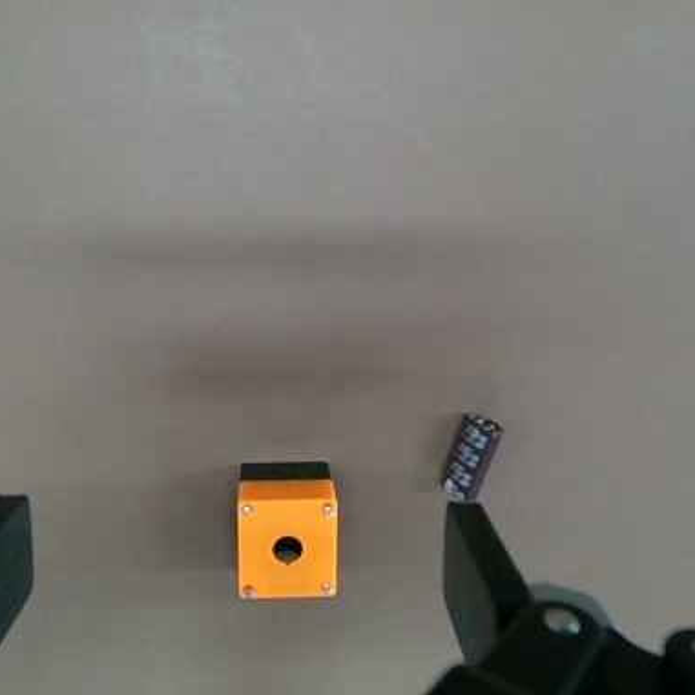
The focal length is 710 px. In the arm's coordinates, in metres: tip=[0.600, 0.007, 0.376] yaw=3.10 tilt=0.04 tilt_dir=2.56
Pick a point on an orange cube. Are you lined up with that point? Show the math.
Orange cube: at (287, 531)
Where the gripper would land: (255, 273)
Error right in the picture ≈ 0.021 m
Error up in the picture ≈ -0.181 m
Picture right, in the arm's axes = (cos(yaw), sin(yaw)) = (cos(3.10), sin(3.10)) = (-0.999, 0.042)
Picture up, in the arm's axes = (-sin(yaw), cos(yaw)) = (-0.042, -0.999)
Move = error right × picture right + error up × picture up = 0.021 × (-0.999, 0.042) + (-0.181) × (-0.042, -0.999) = (-0.013, 0.182) m
Goal = tip + move = (0.600, 0.007) + (-0.013, 0.182) = (0.587, 0.189) m
Distance to move = √((-0.013)² + 0.182²) = 0.182 m
Lined up (within 0.02 m)? 0.182 ≥ 0.02, so no
